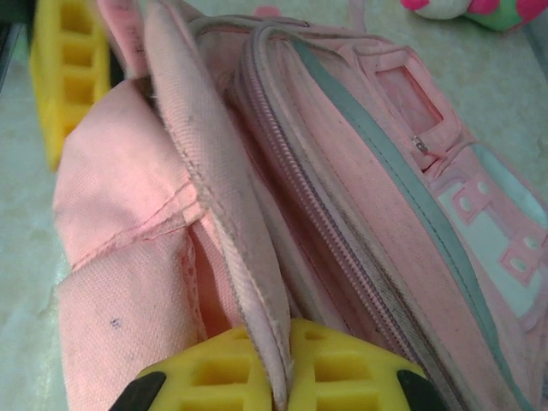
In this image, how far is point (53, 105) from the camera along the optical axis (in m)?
0.117

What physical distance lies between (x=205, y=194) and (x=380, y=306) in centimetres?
7.6

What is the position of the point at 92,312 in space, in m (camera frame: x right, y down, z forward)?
(-0.046, 0.027, 0.086)

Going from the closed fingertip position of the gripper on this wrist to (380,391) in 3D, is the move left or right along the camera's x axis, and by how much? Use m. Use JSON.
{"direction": "right", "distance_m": 0.018}

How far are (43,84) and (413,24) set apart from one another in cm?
52.1

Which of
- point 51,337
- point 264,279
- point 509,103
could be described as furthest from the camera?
point 509,103

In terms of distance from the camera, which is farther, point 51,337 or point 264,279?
point 51,337

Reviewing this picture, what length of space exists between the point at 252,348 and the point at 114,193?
0.061 meters

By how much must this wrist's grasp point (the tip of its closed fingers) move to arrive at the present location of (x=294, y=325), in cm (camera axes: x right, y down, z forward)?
(0.4, -0.6, -0.9)

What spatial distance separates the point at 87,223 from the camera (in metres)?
0.098

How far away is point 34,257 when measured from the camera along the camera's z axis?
0.943 feet

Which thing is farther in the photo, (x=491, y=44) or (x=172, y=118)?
(x=491, y=44)

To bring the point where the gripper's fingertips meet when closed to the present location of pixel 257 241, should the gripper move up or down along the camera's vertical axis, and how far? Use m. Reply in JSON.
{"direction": "up", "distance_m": 0.029}

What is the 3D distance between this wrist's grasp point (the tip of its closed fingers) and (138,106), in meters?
0.081

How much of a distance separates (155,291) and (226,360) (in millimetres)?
27

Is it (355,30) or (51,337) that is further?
(355,30)

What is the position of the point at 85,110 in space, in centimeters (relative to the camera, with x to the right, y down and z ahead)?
(-7.0, -3.7, 12.4)

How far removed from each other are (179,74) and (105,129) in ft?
0.121

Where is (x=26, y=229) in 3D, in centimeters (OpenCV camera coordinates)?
(-22.0, 1.8, 29.5)

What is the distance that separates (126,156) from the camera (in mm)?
100

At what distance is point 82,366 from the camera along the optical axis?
83 millimetres

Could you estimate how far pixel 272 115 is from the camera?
0.424ft

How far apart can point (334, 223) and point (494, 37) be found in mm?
575

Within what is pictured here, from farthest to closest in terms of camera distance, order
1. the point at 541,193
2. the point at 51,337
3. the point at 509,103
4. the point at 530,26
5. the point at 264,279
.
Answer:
the point at 530,26 > the point at 509,103 > the point at 541,193 > the point at 51,337 > the point at 264,279

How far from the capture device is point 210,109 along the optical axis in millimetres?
78

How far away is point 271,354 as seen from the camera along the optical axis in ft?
0.208

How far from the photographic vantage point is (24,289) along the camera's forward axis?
10.89 inches
